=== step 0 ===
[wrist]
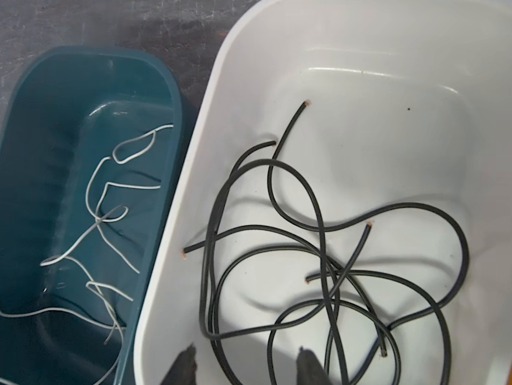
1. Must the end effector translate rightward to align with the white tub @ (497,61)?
yes
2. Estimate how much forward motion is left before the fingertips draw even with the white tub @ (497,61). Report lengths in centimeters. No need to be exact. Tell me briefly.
Around 10 cm forward.
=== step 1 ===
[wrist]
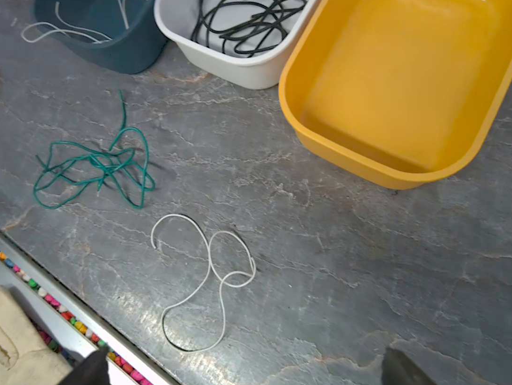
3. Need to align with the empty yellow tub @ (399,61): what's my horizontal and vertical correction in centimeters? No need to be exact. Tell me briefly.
16 cm to the right and 5 cm up.
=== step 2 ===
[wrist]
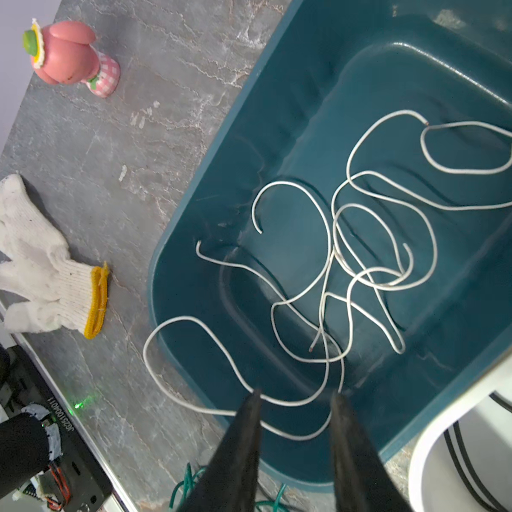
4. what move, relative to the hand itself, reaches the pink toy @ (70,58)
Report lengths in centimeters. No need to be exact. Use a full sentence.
Head 18 cm to the left, 11 cm up and 21 cm forward.
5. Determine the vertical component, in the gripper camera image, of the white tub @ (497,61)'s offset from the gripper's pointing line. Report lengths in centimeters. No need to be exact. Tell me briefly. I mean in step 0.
Estimate: 7 cm up.
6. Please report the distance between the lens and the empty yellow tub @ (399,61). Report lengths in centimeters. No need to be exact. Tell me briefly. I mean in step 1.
That's 33 cm.
